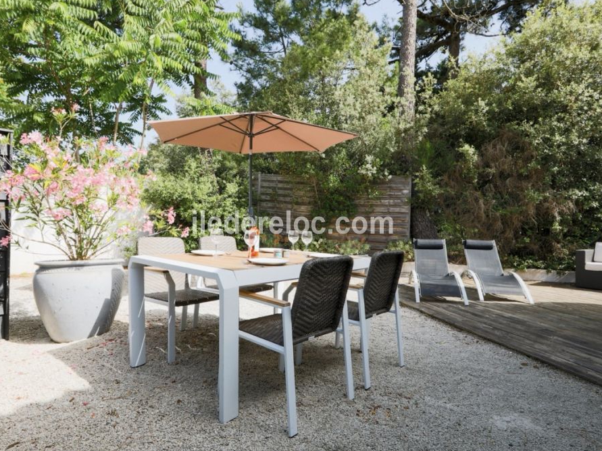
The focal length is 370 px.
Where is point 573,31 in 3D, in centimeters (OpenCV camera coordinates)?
(537, -383, 737)

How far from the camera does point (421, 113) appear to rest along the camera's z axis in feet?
29.6

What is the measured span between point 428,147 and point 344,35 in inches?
159

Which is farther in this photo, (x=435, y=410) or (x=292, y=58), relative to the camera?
(x=292, y=58)

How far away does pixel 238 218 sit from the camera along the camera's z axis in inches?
336

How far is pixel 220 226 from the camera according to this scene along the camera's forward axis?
835 cm

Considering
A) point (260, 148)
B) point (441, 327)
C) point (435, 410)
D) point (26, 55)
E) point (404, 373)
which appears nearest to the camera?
point (435, 410)

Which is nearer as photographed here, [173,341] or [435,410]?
[435,410]

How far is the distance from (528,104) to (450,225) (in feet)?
9.39

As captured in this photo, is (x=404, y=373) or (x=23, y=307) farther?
(x=23, y=307)

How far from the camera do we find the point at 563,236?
7.63 metres

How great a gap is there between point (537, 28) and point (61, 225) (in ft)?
29.7

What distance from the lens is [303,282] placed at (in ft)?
6.48

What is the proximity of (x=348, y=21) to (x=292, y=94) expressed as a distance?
9.86 feet

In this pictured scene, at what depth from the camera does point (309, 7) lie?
10.6 m

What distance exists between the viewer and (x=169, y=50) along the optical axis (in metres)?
6.19

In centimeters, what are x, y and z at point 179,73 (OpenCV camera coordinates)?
(-252, -315, 758)

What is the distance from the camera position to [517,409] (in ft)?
7.45

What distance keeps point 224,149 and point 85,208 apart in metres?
2.12

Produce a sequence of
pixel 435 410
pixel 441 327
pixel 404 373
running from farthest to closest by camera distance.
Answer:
pixel 441 327
pixel 404 373
pixel 435 410

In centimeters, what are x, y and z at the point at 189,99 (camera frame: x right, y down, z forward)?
(-222, -251, 729)

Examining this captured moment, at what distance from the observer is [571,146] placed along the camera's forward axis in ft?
23.9

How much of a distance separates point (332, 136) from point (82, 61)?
14.7 feet
